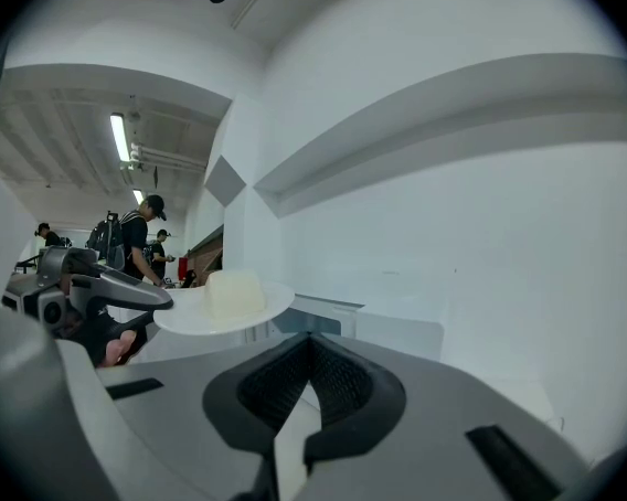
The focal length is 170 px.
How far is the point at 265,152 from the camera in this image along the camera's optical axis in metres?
0.718

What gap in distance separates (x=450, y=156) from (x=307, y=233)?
574 millimetres

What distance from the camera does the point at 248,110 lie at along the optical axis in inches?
30.66

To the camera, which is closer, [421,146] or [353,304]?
[353,304]

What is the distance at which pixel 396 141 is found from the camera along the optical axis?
0.437 meters

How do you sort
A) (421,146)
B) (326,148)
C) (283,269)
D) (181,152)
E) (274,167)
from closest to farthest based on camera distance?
(421,146) → (326,148) → (274,167) → (283,269) → (181,152)

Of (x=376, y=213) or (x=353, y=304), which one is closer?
(x=353, y=304)

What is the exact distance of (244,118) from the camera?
760mm

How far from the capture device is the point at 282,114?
0.643m

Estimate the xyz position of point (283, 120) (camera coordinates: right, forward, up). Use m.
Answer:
(-0.138, 0.629, 0.583)

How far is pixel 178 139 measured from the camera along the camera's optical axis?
1.918 meters

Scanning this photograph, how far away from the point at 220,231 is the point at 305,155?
1.259 meters

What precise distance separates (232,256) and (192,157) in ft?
9.298

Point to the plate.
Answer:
(189, 318)

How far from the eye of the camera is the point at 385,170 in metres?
0.468

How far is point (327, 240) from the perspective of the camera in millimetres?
630

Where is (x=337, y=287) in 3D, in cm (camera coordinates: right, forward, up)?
(8.5, 58.4, -13.3)

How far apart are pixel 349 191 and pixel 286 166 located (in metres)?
0.283
